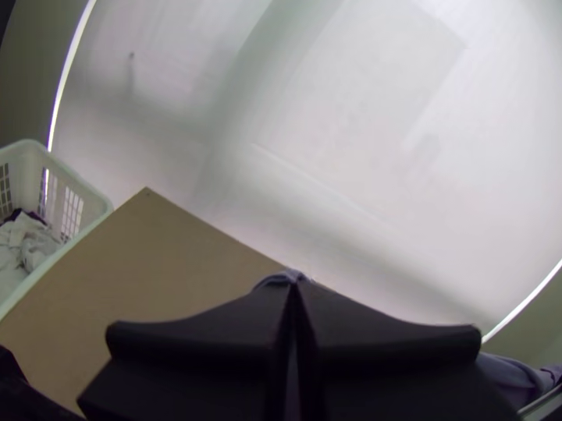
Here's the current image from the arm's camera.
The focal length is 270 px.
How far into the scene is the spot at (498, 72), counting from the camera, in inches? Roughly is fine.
Somewhere near 17 in.
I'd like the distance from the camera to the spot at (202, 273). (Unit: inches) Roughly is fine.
Looks like 20 in.
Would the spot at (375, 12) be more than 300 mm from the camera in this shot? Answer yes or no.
yes
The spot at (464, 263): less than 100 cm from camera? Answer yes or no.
yes
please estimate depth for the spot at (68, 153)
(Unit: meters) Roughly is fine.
About 0.62 m.
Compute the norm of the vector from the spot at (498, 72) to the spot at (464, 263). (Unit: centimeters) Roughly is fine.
About 58 cm, straight-line.
